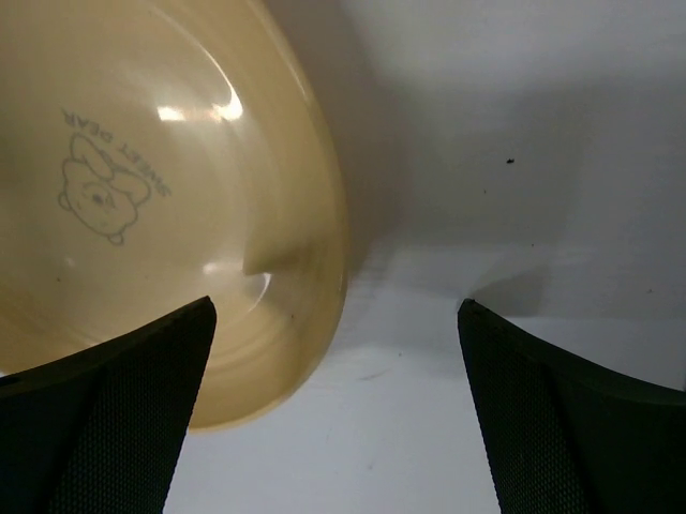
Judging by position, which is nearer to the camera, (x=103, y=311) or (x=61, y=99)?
(x=61, y=99)

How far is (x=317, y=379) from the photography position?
18.3 centimetres

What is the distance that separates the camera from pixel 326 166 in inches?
5.35

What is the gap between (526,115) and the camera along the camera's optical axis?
0.384 ft

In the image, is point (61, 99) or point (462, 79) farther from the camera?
point (61, 99)

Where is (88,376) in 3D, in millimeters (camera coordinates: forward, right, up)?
(80, -51, -23)

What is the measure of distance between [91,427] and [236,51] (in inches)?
4.14

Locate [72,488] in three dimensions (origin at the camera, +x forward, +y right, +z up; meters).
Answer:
(0.076, -0.051, -0.043)

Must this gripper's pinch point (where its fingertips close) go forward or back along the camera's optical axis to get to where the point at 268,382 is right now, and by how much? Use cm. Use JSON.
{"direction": "forward", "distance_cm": 2.3}

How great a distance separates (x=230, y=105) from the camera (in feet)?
0.438

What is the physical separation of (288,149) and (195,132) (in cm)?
3.3

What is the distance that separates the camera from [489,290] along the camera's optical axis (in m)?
0.144

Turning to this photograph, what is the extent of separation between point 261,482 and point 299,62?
0.212m

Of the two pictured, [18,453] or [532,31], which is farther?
[532,31]

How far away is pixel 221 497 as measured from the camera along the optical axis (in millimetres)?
244

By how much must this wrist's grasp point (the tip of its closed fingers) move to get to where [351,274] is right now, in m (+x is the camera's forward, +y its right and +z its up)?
(0.006, 0.005, 0.012)

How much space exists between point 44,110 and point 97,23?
0.137 feet

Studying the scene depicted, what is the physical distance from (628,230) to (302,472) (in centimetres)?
18.5

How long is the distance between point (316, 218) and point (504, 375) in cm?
7.6

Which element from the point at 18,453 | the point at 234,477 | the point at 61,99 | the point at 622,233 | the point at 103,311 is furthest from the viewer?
the point at 234,477

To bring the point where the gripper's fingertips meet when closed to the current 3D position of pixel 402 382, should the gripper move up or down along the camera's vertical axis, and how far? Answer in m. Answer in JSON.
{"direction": "down", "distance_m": 0.034}

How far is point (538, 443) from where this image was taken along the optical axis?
0.275 ft

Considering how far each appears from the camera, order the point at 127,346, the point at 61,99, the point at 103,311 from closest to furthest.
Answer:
the point at 127,346 < the point at 61,99 < the point at 103,311

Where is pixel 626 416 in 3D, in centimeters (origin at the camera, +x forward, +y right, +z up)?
(5.7, 3.7, -2.2)

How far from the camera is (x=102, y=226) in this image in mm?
171

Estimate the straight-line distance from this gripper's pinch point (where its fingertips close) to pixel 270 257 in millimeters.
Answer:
32

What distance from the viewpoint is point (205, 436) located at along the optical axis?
0.221m
